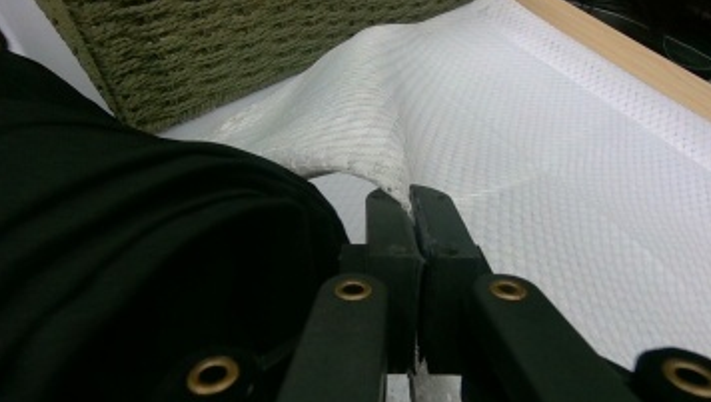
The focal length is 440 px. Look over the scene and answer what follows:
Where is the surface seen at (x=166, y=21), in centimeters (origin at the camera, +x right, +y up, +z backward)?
(-11.0, 10.5, -25.5)

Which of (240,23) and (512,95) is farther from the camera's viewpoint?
(512,95)

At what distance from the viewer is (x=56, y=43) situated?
1.155 ft

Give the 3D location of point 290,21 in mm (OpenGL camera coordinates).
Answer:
(-47, 130, -314)

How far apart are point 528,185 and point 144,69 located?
0.839 feet

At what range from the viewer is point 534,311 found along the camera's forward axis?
2.61 inches

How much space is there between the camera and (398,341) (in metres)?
0.08

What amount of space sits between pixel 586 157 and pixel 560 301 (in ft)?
0.40

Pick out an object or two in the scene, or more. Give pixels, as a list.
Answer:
- sheet (364,127)
- cloth (94,257)

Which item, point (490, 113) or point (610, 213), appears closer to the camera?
point (610, 213)

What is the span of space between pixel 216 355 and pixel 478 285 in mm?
43

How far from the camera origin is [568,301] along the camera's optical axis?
9.43 inches

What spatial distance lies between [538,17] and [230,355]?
0.44 m

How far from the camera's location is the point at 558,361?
56 mm

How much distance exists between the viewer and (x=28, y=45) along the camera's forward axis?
347 mm

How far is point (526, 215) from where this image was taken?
274 millimetres

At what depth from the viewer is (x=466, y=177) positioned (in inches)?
11.41

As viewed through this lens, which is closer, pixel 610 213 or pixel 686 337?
pixel 686 337
